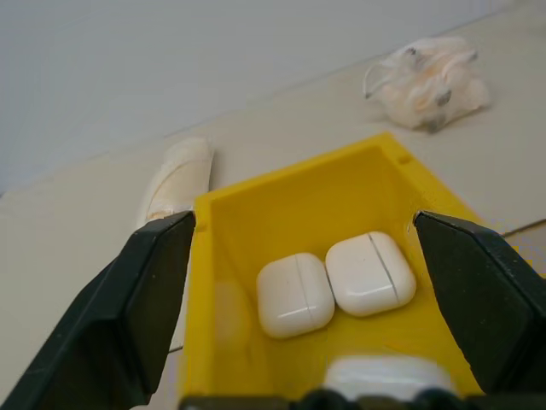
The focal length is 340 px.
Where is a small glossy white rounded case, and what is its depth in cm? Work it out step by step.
Pixel: (296, 305)
Opposite edges: (282, 259), (303, 333)
Span in the image = √((303 - 282)² + (333 - 259)²) = 77 px
Physical span ≈ 4.3 cm
Distance from the camera = focal length × physical span / span in the image = 340 × 4.3 / 77 = 19.0 cm
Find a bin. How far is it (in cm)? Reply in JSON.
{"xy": [368, 185], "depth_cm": 18.8}
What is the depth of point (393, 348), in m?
0.163
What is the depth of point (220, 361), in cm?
11.6
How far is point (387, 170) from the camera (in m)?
0.171
